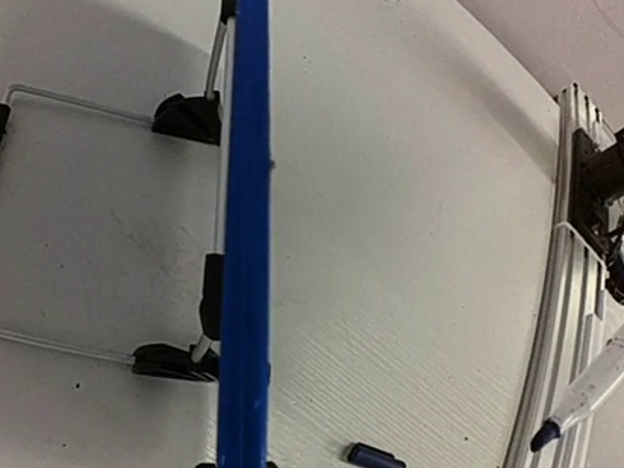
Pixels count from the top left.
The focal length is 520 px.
| range to the spot at pixel (433, 238) (m) | 0.42 |
| estimated depth of the spot at pixel (538, 290) (m) | 0.48 |
| closest to lens, the spot at pixel (20, 256) or the spot at pixel (79, 58) | spot at pixel (20, 256) |
| line length the spot at pixel (393, 124) to the spot at pixel (79, 58) (m) | 0.27 |
| farther from camera (the spot at pixel (165, 171) vs the spot at pixel (393, 124)) | spot at pixel (393, 124) |
